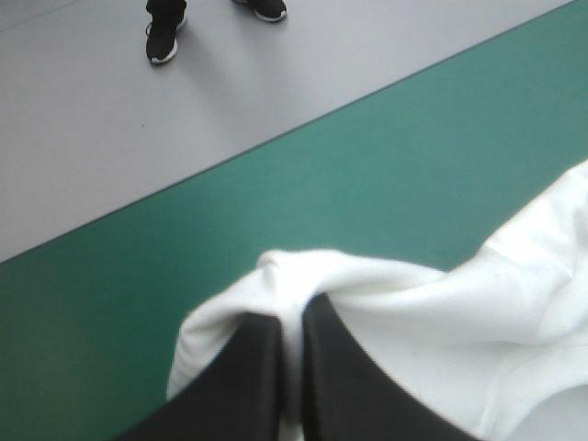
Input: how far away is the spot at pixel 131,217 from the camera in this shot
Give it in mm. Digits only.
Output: 385
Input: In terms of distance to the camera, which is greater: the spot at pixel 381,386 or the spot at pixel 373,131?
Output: spot at pixel 373,131
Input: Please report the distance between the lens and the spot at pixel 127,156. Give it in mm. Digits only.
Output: 1399
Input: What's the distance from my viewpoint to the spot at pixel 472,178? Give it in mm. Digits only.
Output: 371
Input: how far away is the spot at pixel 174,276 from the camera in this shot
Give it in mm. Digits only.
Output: 355
